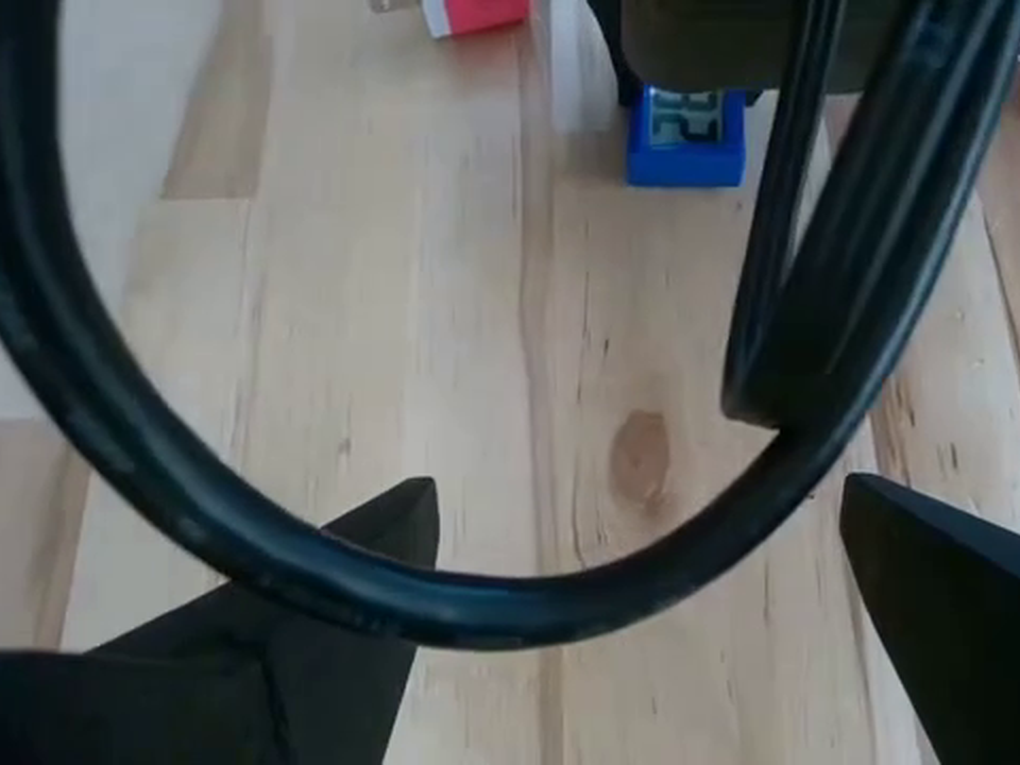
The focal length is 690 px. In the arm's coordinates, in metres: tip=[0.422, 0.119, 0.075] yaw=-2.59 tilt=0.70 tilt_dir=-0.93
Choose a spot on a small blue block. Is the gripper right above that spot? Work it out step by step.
Small blue block: at (687, 130)
Where the gripper would land: (650, 552)
Offset right in the image: about 0.015 m
Offset up in the image: about 0.125 m
Image right, in the arm's axes = (cos(yaw), sin(yaw)) = (cos(-2.59), sin(-2.59)) = (-0.852, -0.524)
Image up, in the arm's axes = (-sin(yaw), cos(yaw)) = (0.524, -0.852)
Move = offset right * image right + offset up * image up = 0.015 * (-0.852, -0.524) + 0.125 * (0.524, -0.852) = (0.053, -0.114) m
New position = tip + move = (0.422, 0.119) + (0.053, -0.114) = (0.475, 0.005) m
Distance to move = sqrt(0.053^2 + (-0.114)^2) = 0.126 m
Lined up (within 0.02 m)? 0.126 >= 0.02, so no
